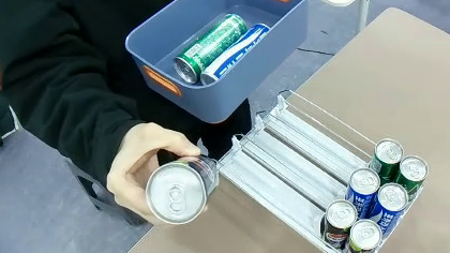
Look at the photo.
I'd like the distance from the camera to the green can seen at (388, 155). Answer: about 65 cm
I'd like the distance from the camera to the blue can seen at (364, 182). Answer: about 63 cm
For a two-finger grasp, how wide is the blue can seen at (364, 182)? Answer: about 5 cm
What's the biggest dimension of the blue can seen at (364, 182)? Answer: about 7 cm
